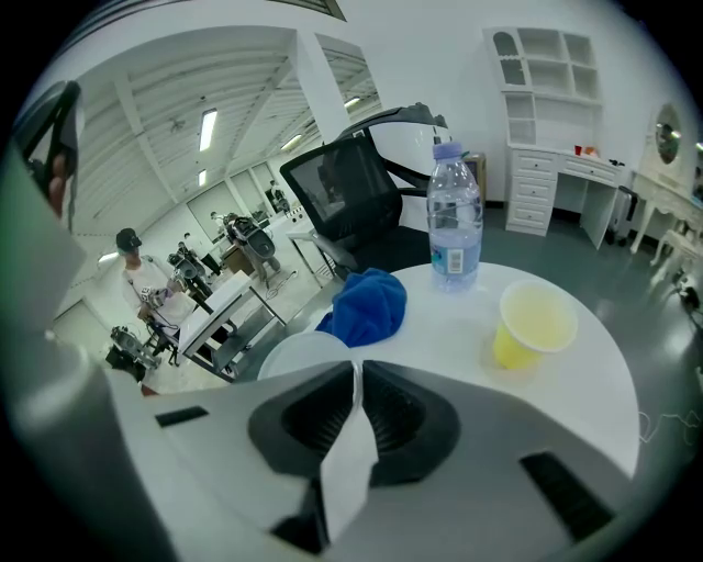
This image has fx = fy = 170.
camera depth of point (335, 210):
27 inches.
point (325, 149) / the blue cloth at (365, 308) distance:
32 inches.
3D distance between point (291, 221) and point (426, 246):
136 inches.
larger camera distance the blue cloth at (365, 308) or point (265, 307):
Point (265, 307).
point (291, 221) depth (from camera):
134 inches.
